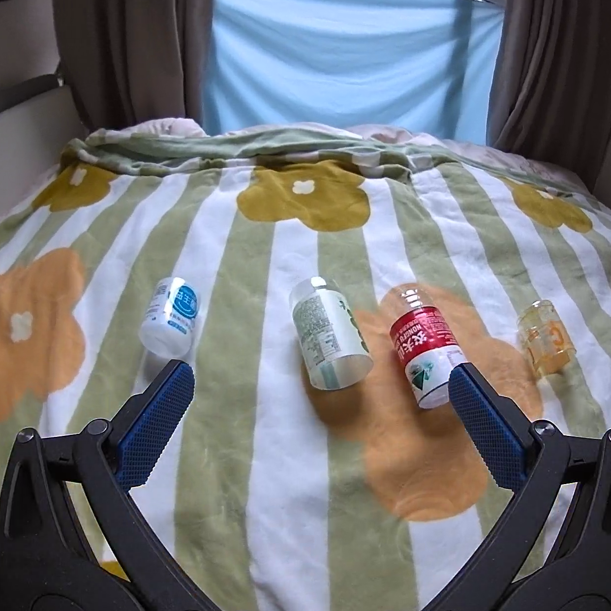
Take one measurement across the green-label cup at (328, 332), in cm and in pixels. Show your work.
Physical span ≈ 5.7 cm
Opposite edges: (299, 342), (356, 323)
Span in the image = √((356 - 299)² + (342 - 323)²) = 60 px
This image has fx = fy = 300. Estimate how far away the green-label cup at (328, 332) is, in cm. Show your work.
Distance = focal length × physical span / span in the image = 300 × 5.7 / 60 = 28.5 cm
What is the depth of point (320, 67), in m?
0.871
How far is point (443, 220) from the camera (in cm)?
51.2
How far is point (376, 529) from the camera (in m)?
0.189
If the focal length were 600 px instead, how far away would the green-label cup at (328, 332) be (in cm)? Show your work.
Distance = focal length × physical span / span in the image = 600 × 5.7 / 60 = 57.0 cm
